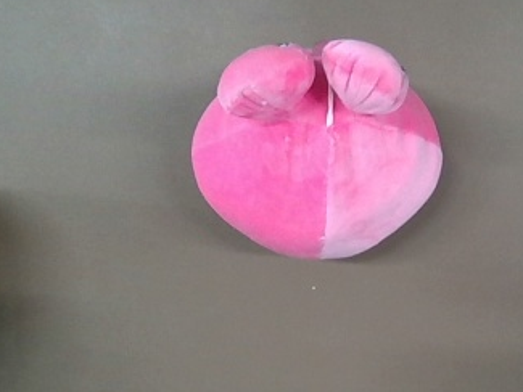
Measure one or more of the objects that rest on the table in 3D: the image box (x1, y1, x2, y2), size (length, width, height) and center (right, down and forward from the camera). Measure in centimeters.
1. pink plush toy: [191, 40, 443, 259], [16.0, 14.9, 18.6], [4.2, -2.7, 45.4] cm

